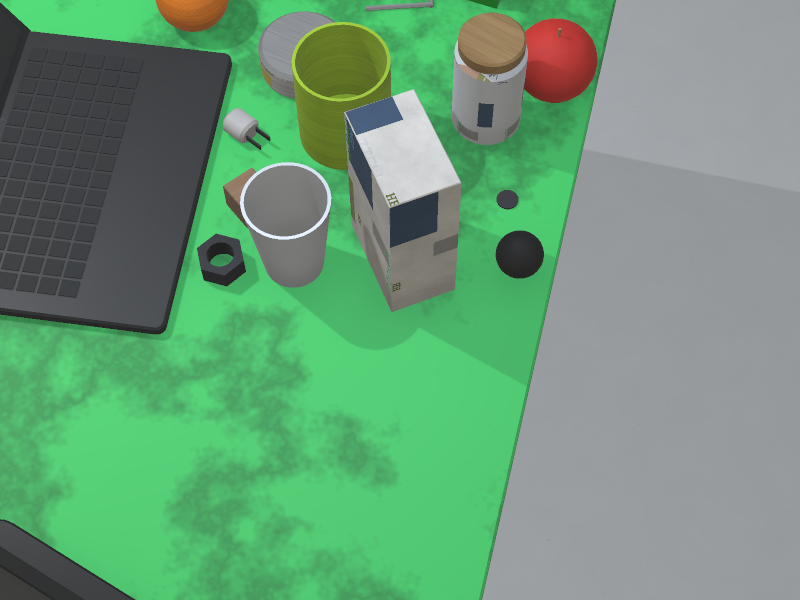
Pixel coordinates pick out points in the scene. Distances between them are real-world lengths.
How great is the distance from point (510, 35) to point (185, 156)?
321 millimetres

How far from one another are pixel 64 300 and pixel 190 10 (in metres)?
0.311

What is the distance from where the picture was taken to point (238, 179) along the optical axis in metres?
1.289

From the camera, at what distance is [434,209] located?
1.136m

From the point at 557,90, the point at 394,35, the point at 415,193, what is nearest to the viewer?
the point at 415,193

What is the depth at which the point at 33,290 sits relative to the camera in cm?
125.8

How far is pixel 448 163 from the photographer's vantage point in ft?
3.691

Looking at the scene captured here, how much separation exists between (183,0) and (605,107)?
0.930 meters

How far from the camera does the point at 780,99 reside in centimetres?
213.8

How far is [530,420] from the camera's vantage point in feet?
6.212

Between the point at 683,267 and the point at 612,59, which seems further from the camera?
the point at 612,59

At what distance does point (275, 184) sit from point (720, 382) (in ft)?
2.951

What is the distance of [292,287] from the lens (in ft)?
4.175

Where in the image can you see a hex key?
[400, 6]

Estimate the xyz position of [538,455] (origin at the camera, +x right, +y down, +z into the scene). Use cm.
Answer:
(18.1, 20.4, 187.0)

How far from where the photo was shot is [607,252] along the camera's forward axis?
2.014 metres

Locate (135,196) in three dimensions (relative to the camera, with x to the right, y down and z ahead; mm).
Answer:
(-242, -95, 1305)

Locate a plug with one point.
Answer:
(243, 127)

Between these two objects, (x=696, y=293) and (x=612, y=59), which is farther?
(x=612, y=59)
